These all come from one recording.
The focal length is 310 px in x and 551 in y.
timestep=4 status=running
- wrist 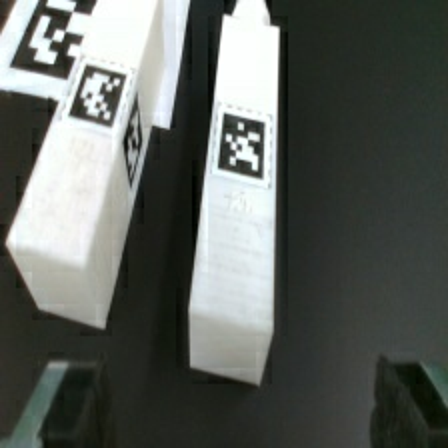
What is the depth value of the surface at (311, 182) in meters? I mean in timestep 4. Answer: 0.175 meters.
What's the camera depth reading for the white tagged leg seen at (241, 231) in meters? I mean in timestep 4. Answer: 0.124 meters.
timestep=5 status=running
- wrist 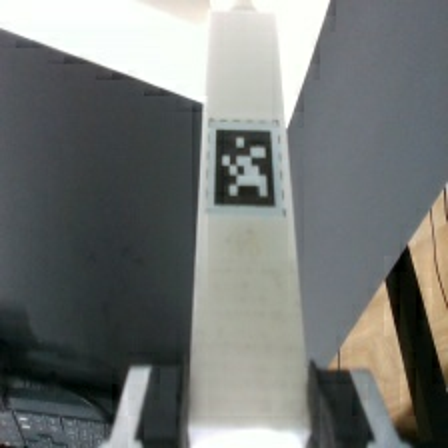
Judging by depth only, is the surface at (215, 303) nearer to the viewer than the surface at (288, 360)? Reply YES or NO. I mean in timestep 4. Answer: YES.
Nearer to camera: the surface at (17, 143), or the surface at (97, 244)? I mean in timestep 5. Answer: The surface at (17, 143).
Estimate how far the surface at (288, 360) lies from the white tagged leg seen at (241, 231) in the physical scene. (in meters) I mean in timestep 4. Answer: 0.042 meters.
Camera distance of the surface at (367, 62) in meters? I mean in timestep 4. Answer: 0.214 meters.
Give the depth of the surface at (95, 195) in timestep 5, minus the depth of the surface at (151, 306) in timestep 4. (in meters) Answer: 0.126 meters.
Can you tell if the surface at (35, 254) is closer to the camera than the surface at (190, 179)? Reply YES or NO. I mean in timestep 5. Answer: NO.
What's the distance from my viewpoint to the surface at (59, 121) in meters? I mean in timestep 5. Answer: 0.234 meters.
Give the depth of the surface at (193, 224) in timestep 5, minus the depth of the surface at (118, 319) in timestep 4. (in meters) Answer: 0.150 meters.
